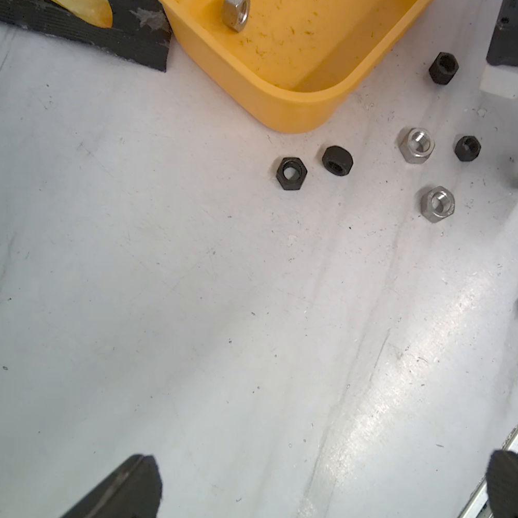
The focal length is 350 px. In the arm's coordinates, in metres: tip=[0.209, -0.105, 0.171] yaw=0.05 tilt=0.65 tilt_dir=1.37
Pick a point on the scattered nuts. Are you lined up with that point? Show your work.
Scattered nuts: pixel (436, 203)
Spot straight below the gripper: (267, 380)
Gap right in the picture ≈ 0.138 m
Gap up in the picture ≈ 0.128 m
Picture right, in the arm's axes = (cos(yaw), sin(yaw)) = (cos(0.05), sin(0.05)) = (0.999, 0.050)
Picture up, in the arm's axes = (-sin(yaw), cos(yaw)) = (-0.050, 0.999)
Move = gap right * picture right + gap up * picture up = 0.138 * (0.999, 0.050) + 0.128 * (-0.050, 0.999) = (0.131, 0.135) m
New position = tip + move = (0.209, -0.105) + (0.131, 0.135) = (0.340, 0.030) m
Length of the move = sqrt(0.131^2 + 0.135^2) = 0.188 m
Lined up (within 0.02 m)? 0.188 >= 0.02, so no
